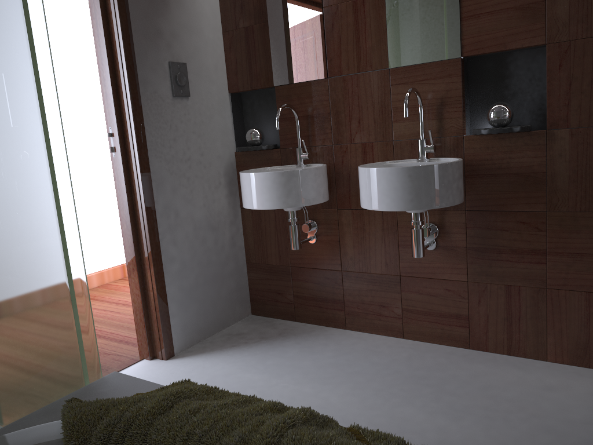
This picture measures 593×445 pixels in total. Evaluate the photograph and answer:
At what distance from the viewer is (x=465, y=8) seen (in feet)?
6.76

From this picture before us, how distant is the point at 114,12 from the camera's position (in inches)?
87.5

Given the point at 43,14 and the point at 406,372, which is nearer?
the point at 43,14

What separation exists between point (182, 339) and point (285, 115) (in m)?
1.25

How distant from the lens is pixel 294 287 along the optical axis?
2804 millimetres

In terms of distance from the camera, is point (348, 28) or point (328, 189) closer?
point (348, 28)

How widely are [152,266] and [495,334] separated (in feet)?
5.18

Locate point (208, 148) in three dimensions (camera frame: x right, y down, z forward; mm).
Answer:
(-462, -389, 2687)

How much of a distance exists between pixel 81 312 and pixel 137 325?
128cm

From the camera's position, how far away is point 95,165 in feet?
12.9

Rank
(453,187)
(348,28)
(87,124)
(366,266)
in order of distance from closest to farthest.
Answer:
1. (453,187)
2. (348,28)
3. (366,266)
4. (87,124)

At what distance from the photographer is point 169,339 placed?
2497 millimetres

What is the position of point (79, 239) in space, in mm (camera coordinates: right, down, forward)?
(-533, 41, 1262)

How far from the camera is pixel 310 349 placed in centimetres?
246

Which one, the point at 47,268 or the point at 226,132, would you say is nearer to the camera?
the point at 47,268

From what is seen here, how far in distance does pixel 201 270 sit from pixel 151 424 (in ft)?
5.66

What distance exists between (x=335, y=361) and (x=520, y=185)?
3.57ft

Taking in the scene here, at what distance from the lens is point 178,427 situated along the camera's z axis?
3.05 ft

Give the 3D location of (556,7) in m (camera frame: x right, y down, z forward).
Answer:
(0.95, -0.79, 1.89)

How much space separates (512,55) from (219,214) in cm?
159

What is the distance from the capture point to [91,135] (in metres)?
3.89

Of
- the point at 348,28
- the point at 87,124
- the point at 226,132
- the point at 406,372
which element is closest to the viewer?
the point at 406,372

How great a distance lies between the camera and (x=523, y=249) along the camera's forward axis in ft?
6.92
